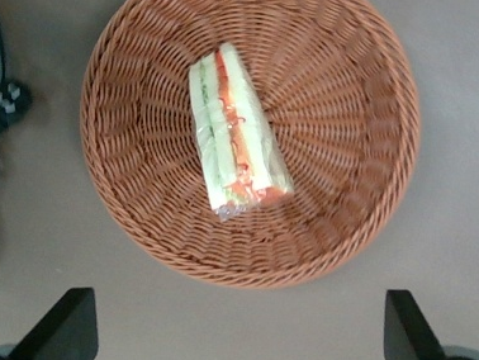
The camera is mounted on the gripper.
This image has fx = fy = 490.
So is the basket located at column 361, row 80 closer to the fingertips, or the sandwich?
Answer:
the sandwich
